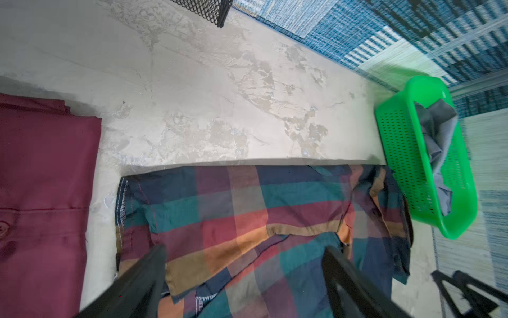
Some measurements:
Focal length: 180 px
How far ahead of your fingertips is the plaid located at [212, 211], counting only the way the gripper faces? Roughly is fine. 0.14 m ahead.
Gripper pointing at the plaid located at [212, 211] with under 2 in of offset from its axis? nope
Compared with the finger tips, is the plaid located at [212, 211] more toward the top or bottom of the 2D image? The plaid located at [212, 211] is nearer the top of the 2D image than the finger tips.
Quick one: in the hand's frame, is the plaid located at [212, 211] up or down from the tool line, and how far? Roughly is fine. Shift 0.10 m down.
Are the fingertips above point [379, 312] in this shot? Yep.
